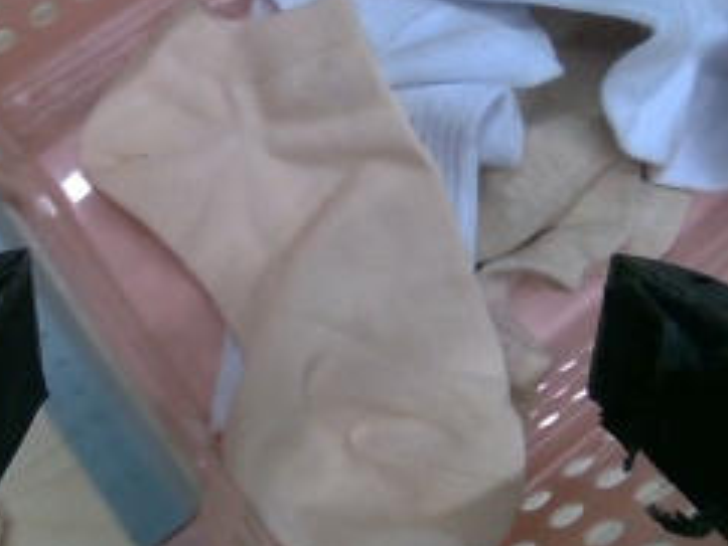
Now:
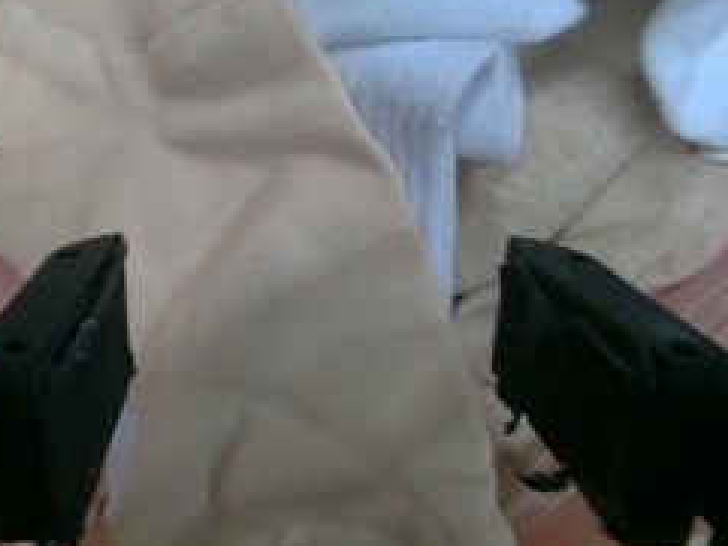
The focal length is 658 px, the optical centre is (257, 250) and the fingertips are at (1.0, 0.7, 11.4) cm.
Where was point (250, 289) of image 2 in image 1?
[332, 252]
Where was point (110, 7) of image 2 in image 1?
[234, 59]
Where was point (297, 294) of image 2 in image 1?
[367, 255]
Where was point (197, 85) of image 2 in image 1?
[299, 112]
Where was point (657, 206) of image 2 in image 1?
[619, 210]
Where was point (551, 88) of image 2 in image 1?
[542, 125]
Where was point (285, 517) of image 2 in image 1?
[354, 415]
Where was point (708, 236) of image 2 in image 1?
[658, 237]
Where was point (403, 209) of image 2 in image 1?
[442, 197]
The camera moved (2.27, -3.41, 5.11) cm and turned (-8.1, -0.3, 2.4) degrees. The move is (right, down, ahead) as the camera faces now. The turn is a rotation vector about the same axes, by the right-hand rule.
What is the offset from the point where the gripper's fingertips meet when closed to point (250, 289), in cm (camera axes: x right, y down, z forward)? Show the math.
Same point in image 1: (332, 252)
Lens distortion: small
Corrected for the turn = (332, 252) rotated by (8.1, 0.3, -2.4) degrees = (334, 155)
Parallax in y = 155 - 289 = -134 px
Pixels from centre = 155 - 250 = -95 px
Depth = (focal length · move down - pixels from centre · move ahead) / parallax = (658 · (-3.41) - (-95) · 5.11) / (-134) = (-2243.78 - (-485.45)) / (-134) = -1758.33 / (-134) = 13.1 cm
Right of the camera = (x - centre x) · depth / focal length = (250 - 257) · 13.1 / 658 = -0.1 cm
Down from the camera = (y - centre y) · depth / focal length = (289 - 250) · 13.1 / 658 = 0.8 cm
From the fingertips = (right, down, depth) - fingertips = (-0.1, 0.8, 13.1) - (1.0, 0.7, 11.4) = (-1.1, 0.1, 1.7) cm
Would the fingertips close on that exact spot? no
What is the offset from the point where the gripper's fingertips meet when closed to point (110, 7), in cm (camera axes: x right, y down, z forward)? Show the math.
Same point in image 1: (234, 59)
Lens distortion: small
Corrected for the turn = (234, 59) rotated by (8.1, 0.3, -2.4) degrees = (226, -46)
Parallax in x = 226 - 110 = 116 px
Pixels from centre = 226 - 257 = -31 px
Depth = (focal length · move right - pixels from centre · move ahead) / parallax = (658 · 2.27 - (-31) · 5.11) / 116 = (1493.66 - (-158.41)) / 116 = 1652.07 / 116 = 14.2 cm
Right of the camera = (x - centre x) · depth / focal length = (110 - 257) · 14.2 / 658 = -3.2 cm
Down from the camera = (y - centre y) · depth / focal length = (7 - 250) · 14.2 / 658 = -5.2 cm
From the fingertips = (right, down, depth) - fingertips = (-3.2, -5.2, 14.2) - (1.0, 0.7, 11.4) = (-4.2, -5.9, 2.8) cm
Would the fingertips close on that exact spot? no
